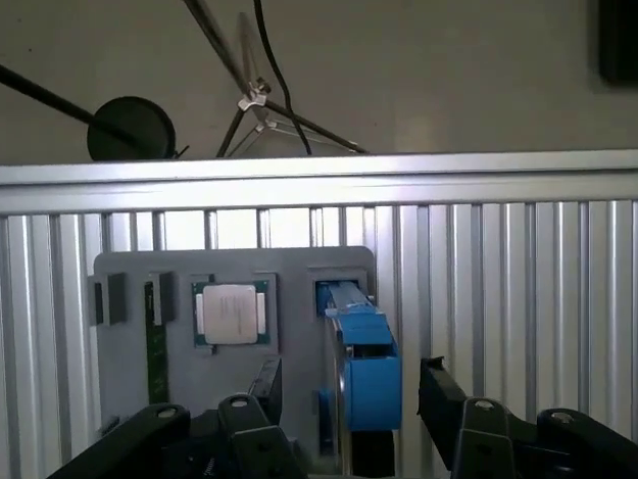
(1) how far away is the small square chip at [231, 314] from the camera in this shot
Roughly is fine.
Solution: roughly 28 centimeters
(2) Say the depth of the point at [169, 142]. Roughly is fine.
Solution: roughly 108 centimeters
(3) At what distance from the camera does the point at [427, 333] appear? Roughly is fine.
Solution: roughly 30 centimeters
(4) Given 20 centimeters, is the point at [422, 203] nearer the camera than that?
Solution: no
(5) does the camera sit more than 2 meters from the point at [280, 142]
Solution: no
